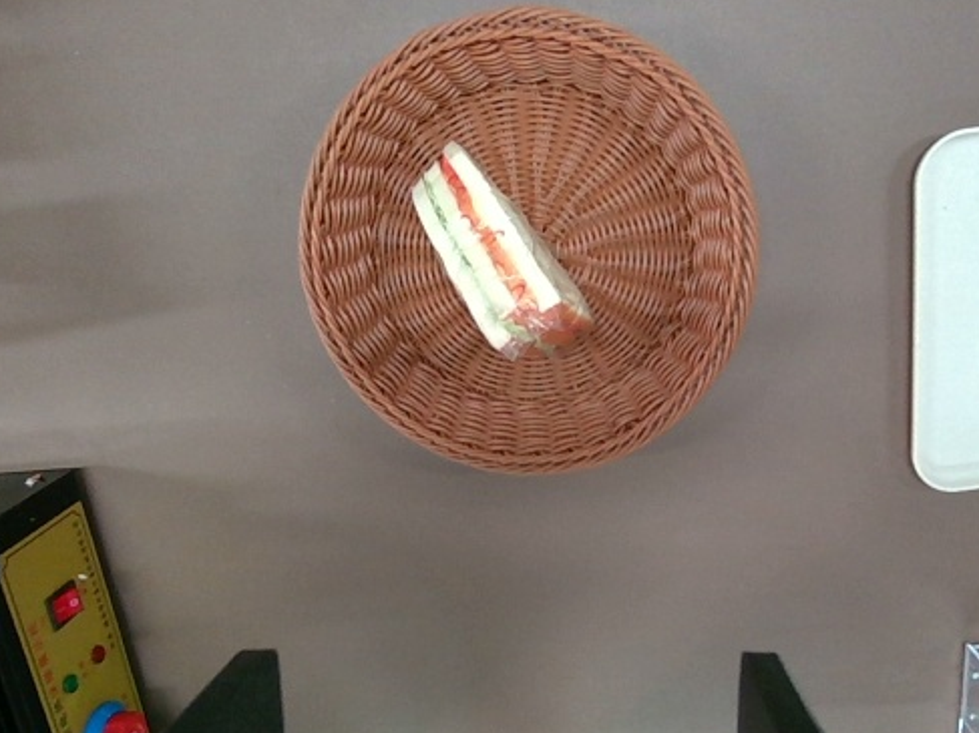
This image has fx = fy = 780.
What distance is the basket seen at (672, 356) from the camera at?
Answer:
The distance between the camera and the basket seen at (672, 356) comes out to 54.7 cm.
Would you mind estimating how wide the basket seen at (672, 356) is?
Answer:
To fit around the basket seen at (672, 356), the fingers should spread 29.2 cm.
